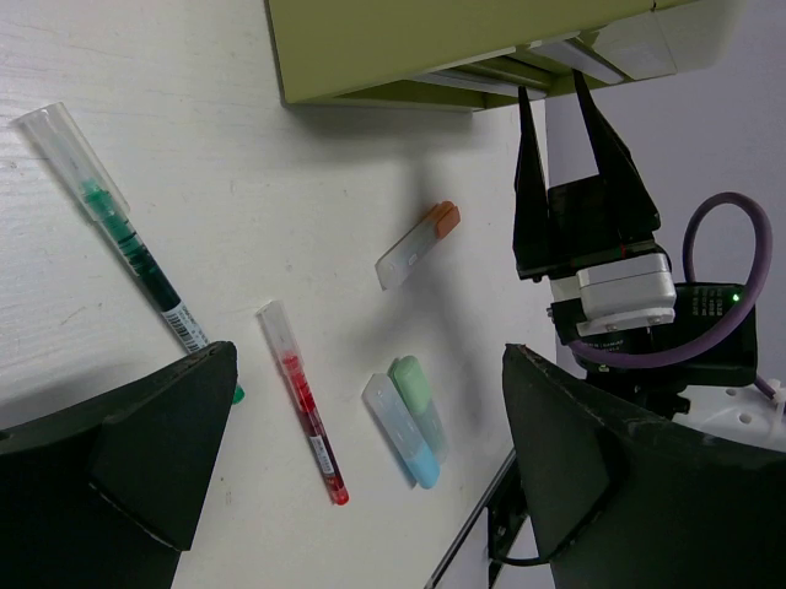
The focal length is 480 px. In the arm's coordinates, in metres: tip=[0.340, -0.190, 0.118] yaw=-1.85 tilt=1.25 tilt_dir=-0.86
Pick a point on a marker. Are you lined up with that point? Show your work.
Marker: at (50, 125)
Where the gripper would land, going straight down: (164, 342)
Gap right in the picture ≈ -0.049 m
Gap up in the picture ≈ 0.076 m
Picture right, in the arm's axes = (cos(yaw), sin(yaw)) = (cos(-1.85), sin(-1.85)) = (-0.276, -0.961)
Picture up, in the arm's axes = (-sin(yaw), cos(yaw)) = (0.961, -0.276)
Move = gap right · picture right + gap up · picture up = -0.049 · (-0.276, -0.961) + 0.076 · (0.961, -0.276) = (0.087, 0.026) m
Goal = tip + move = (0.340, -0.190) + (0.087, 0.026) = (0.427, -0.164) m
Length of the move = √(0.087² + 0.026²) = 0.091 m
Lined up (within 0.02 m)? 0.091 ≥ 0.02, so no
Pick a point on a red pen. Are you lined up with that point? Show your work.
Red pen: at (274, 319)
Where the gripper would land, going straight down: (164, 342)
Gap right in the picture ≈ 0.060 m
Gap up in the picture ≈ 0.009 m
Picture right, in the arm's axes = (cos(yaw), sin(yaw)) = (cos(-1.85), sin(-1.85)) = (-0.276, -0.961)
Picture up, in the arm's axes = (-sin(yaw), cos(yaw)) = (0.961, -0.276)
Move = gap right · picture right + gap up · picture up = 0.060 · (-0.276, -0.961) + 0.009 · (0.961, -0.276) = (-0.008, -0.060) m
Goal = tip + move = (0.340, -0.190) + (-0.008, -0.060) = (0.332, -0.250) m
Length of the move = √((-0.008)² + (-0.060)²) = 0.061 m
Lined up (within 0.02 m)? 0.061 ≥ 0.02, so no
